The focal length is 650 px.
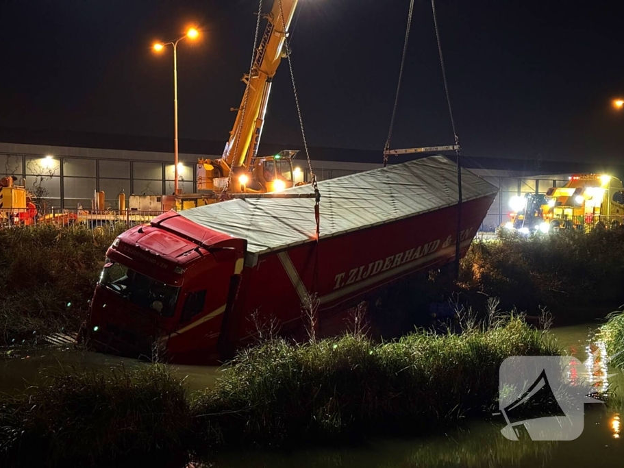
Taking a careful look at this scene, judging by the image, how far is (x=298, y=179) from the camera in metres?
23.1

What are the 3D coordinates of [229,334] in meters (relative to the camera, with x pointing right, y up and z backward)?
(-1.35, -1.65, -10.67)

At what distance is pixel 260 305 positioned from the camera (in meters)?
10.7

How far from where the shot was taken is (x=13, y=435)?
22.1 feet

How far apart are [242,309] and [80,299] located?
5262 millimetres

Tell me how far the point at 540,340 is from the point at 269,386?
4.33 metres

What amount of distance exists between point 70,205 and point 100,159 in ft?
11.0

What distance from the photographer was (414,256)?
45.5ft

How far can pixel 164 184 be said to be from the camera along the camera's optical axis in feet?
138

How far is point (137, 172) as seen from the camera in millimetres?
41173

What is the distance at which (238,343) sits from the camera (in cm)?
1071

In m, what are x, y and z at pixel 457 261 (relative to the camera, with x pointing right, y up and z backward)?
(3.35, -0.63, -15.07)

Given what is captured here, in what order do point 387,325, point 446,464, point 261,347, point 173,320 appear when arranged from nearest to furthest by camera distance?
point 446,464, point 261,347, point 173,320, point 387,325

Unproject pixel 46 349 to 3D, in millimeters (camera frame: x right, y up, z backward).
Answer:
(-4958, -2147, -12123)

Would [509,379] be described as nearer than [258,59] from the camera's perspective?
Yes

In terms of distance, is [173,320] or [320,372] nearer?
[320,372]

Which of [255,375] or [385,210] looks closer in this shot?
[255,375]

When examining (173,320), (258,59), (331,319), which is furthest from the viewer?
(258,59)

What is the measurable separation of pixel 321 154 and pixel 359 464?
43.0 m

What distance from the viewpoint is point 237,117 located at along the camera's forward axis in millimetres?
20602

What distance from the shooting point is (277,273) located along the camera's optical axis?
1090 centimetres

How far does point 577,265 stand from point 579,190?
9.91 metres

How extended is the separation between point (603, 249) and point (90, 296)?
16.3m
